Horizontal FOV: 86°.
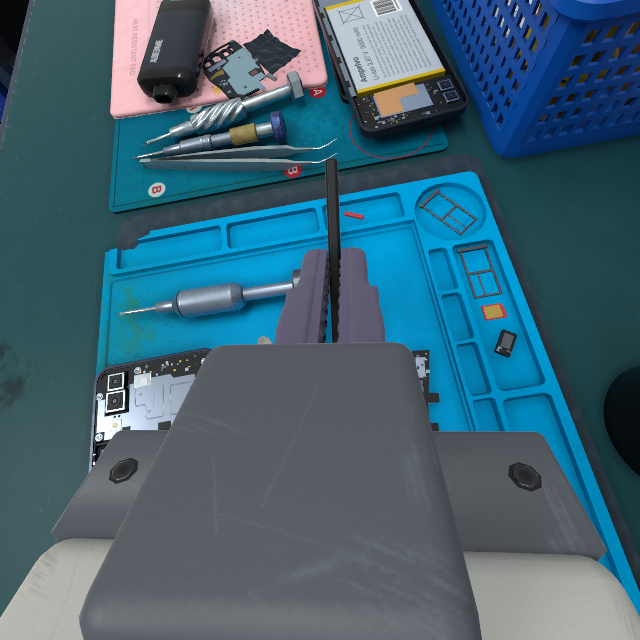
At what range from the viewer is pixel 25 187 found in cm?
26.7

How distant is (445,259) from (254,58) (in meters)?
0.230

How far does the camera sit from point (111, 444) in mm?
65

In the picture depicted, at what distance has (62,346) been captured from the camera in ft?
0.716

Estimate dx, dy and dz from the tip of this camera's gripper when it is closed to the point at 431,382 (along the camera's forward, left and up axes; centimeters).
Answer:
(1.8, -5.3, -6.0)

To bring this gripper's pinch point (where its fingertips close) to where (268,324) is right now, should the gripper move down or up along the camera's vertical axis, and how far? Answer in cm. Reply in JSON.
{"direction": "down", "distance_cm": 3.0}

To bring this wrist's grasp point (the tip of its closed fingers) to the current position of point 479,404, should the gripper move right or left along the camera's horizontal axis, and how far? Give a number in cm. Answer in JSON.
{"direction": "right", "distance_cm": 7.6}

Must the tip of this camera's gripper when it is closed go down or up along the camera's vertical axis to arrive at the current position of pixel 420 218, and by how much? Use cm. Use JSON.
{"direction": "up", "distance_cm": 3.8}

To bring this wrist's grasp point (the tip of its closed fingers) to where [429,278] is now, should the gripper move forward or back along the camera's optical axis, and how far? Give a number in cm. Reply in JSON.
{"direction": "forward", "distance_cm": 3.7}

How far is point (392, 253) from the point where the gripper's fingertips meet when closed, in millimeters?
61

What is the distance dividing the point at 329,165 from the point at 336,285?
55 millimetres

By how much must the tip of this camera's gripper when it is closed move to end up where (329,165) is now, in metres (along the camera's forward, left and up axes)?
(-0.007, 0.003, 0.045)

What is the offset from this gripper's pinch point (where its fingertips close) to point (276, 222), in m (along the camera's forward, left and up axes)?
(0.062, 0.036, 0.038)

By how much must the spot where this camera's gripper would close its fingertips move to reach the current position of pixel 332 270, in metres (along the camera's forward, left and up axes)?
(-0.001, 0.001, -0.003)

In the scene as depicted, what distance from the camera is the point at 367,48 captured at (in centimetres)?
25.4

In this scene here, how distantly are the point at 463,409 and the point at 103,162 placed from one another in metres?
0.309

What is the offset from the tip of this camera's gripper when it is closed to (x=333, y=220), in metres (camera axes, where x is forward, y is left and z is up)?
(-0.004, 0.001, 0.020)

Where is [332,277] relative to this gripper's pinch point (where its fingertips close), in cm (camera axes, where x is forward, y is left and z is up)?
(-0.1, 0.1, -0.6)

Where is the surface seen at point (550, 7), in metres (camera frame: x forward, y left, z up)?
(0.165, -0.110, 0.149)

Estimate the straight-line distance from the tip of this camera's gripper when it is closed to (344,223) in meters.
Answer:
0.068
